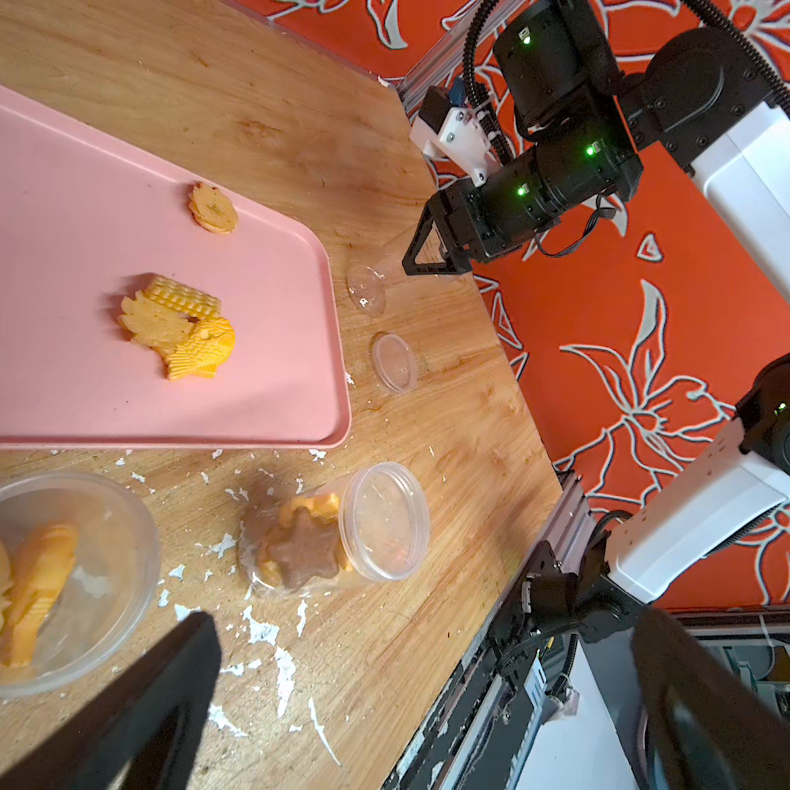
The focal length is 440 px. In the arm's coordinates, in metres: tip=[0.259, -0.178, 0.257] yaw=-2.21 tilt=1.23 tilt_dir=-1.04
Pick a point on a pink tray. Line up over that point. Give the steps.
Pink tray: pixel (3, 218)
Spot straight below the gripper: (82, 669)
Error right in the picture ≈ -0.124 m
Error up in the picture ≈ 0.216 m
Picture right, in the arm's axes = (cos(yaw), sin(yaw)) = (cos(-2.21), sin(-2.21)) = (-0.597, -0.803)
Picture up, in the arm's axes = (-sin(yaw), cos(yaw)) = (0.803, -0.597)
Move = error right × picture right + error up × picture up = -0.124 × (-0.597, -0.803) + 0.216 × (0.803, -0.597) = (0.247, -0.029) m
New position = tip + move = (0.259, -0.178) + (0.247, -0.029) = (0.506, -0.207) m
Distance to move = √(0.247² + (-0.029)²) = 0.249 m
Lined up to begin with (within 0.02 m)? 0.249 ≥ 0.02, so no
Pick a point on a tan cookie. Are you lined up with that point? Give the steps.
Tan cookie: pixel (214, 212)
Spot straight below the gripper: (82, 669)
Error right in the picture ≈ -0.023 m (measured in the arm's xy plane; from this camera angle, the point appears right of the landing spot)
Error up in the picture ≈ 0.304 m
Picture right, in the arm's axes = (cos(yaw), sin(yaw)) = (cos(-2.21), sin(-2.21)) = (-0.597, -0.803)
Picture up, in the arm's axes = (-sin(yaw), cos(yaw)) = (0.803, -0.597)
Move = error right × picture right + error up × picture up = -0.023 × (-0.597, -0.803) + 0.304 × (0.803, -0.597) = (0.258, -0.163) m
New position = tip + move = (0.259, -0.178) + (0.258, -0.163) = (0.517, -0.341) m
Distance to move = √(0.258² + (-0.163)²) = 0.305 m
Lined up (within 0.02 m)? 0.305 ≥ 0.02, so no
